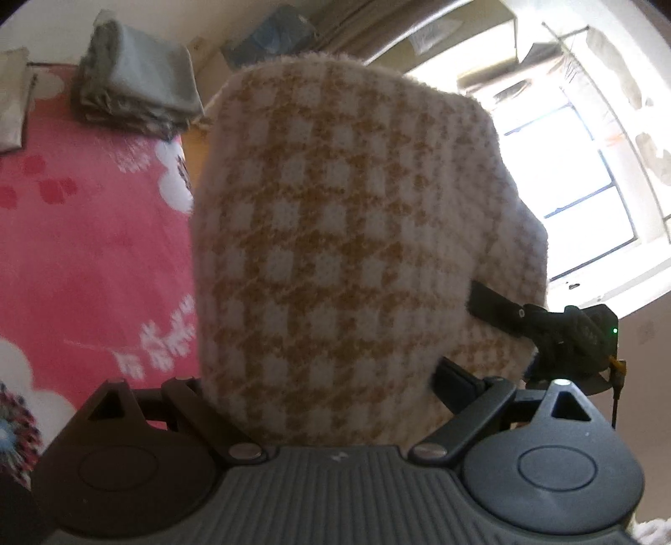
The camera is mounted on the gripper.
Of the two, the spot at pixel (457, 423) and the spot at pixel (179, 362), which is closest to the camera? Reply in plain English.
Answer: Pretty sure it's the spot at pixel (457, 423).
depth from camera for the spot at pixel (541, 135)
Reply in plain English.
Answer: Roughly 2281 mm.
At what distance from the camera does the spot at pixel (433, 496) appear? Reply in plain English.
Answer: 46 mm or so.
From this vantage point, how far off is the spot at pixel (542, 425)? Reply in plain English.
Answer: 61 mm.
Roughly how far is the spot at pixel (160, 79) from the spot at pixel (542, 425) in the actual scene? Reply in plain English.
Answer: approx 619 mm
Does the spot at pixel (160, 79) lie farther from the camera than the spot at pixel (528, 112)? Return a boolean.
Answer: False
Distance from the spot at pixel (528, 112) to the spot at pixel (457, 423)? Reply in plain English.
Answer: Roughly 3307 mm.
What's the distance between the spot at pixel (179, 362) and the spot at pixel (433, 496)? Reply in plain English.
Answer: They're about 443 mm apart.
